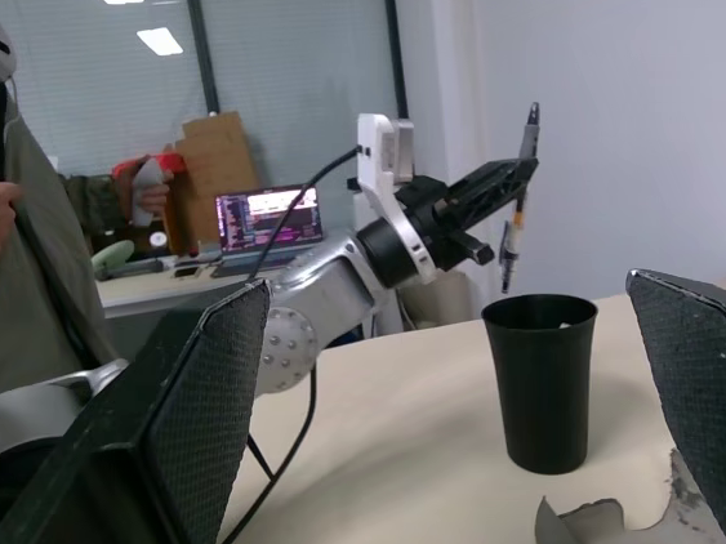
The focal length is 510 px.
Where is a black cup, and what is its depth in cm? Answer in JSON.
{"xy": [548, 435], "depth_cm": 36.4}
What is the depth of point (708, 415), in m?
0.08
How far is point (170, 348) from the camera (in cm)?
6.7
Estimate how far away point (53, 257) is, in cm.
80.9
